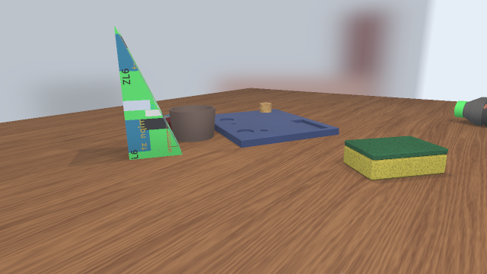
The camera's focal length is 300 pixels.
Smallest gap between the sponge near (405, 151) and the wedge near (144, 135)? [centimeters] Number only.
20.0
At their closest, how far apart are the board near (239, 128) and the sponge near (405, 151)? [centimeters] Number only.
10.8
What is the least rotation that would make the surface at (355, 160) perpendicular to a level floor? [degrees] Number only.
0
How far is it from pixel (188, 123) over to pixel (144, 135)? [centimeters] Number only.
8.1
